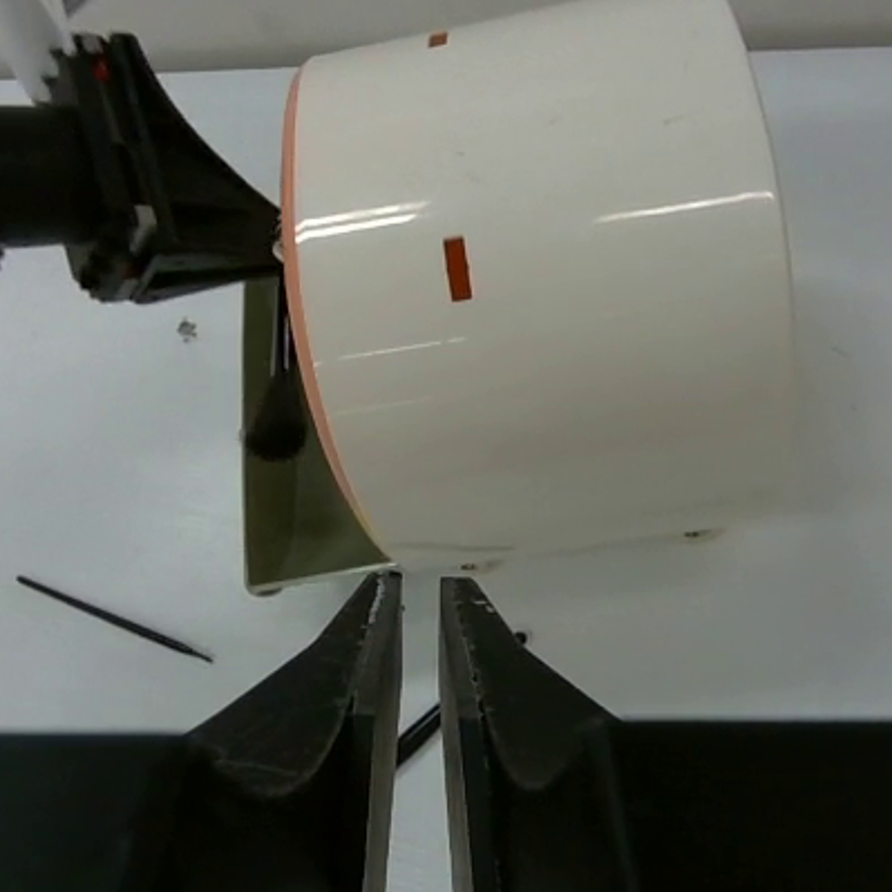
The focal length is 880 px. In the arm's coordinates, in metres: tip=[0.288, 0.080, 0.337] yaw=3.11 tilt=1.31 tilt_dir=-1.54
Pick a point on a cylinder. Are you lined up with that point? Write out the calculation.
Cylinder: pixel (537, 240)
Spot straight below the gripper: (591, 794)
Error right in the image ~ 0.016 m, ignoring height (the point only appears left of the landing spot because of the viewpoint)
Error up in the image ~ 0.152 m
Image right, in the arm's axes = (cos(yaw), sin(yaw)) = (cos(3.11), sin(3.11)) = (-1.000, 0.032)
Image up, in the arm's axes = (-sin(yaw), cos(yaw)) = (-0.032, -1.000)
Move = error right * image right + error up * image up = 0.016 * (-1.000, 0.032) + 0.152 * (-0.032, -1.000) = (-0.021, -0.151) m
Target = tip + move = (0.288, 0.080) + (-0.021, -0.151) = (0.267, -0.071) m
Distance to move = sqrt((-0.021)**2 + (-0.151)**2) = 0.152 m
Lined up (within 0.02 m)? 0.152 >= 0.02, so no
